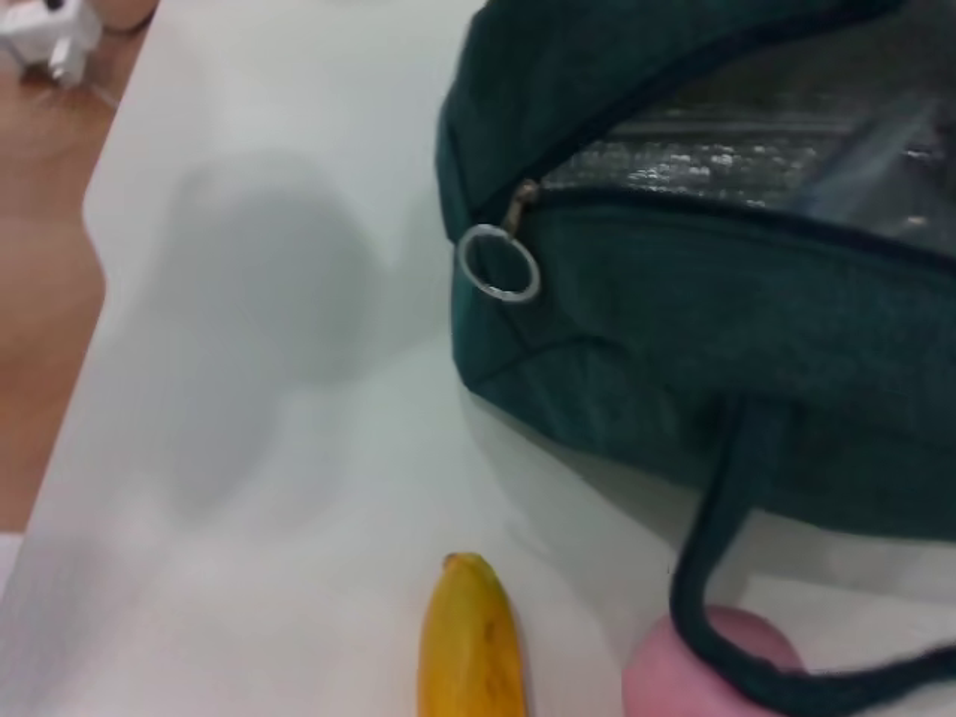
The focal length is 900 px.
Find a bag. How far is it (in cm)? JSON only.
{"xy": [708, 292], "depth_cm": 23.8}
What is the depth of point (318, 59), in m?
0.517
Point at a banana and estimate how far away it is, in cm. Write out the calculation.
Pixel: (469, 660)
Endpoints: (421, 635), (516, 635)
Size in pixels = 516 - 421 = 95 px
Physical size ≈ 3.3 cm
Distance = focal length · physical size / size in pixels = 900 · 3.3 / 95 = 31.3 cm
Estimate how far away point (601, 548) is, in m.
0.370
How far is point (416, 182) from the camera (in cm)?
45.9
